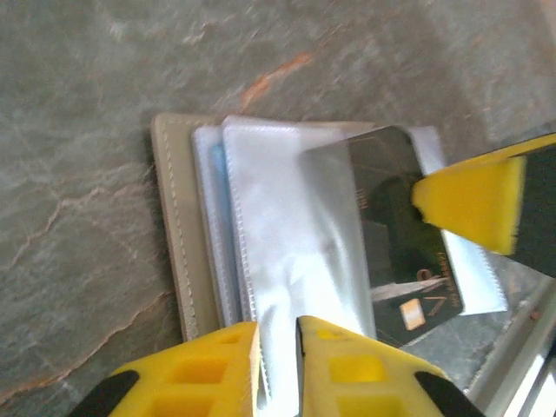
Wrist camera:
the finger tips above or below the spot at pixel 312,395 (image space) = Above.
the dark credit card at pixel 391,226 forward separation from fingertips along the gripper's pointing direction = 5.2 cm.
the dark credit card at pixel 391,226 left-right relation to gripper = Right.
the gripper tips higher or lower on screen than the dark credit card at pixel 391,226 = Lower.
